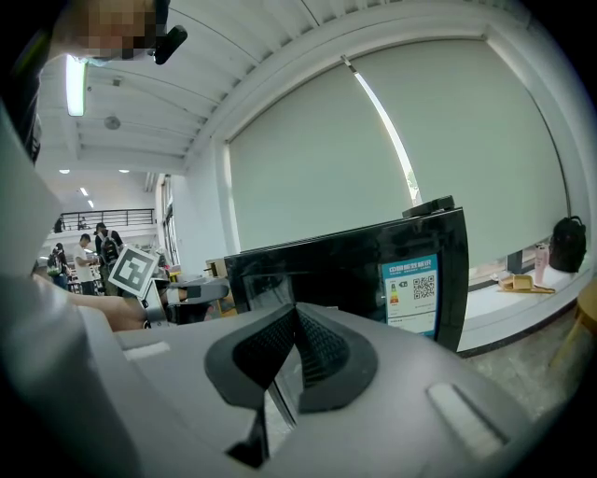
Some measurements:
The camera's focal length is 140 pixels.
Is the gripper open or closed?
The gripper appears to be closed or nearly closed, as the tips of its dark fingers meet.
Using depth, how far is the spot located at [372, 261] from pixel [262, 260]?
Estimated: 0.17 m.
I want to know how far the spot located at [372, 261] is from the camera.
Its depth is about 0.16 m.
Report the depth value at pixel [197, 171].
Around 1.99 m.
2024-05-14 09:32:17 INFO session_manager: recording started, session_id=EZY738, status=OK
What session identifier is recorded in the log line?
The session identifier recorded in the log line is EZY738.
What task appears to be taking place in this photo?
A gripper appears to be positioned near a black, glossy panel-like object, although the exact task is not clear.
Quick one: how much further out is pixel [221, 113] than pixel [262, 260]?
About 1.18 m.
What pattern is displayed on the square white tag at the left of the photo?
The tag bears a black-and-white, blocky square marker pattern.
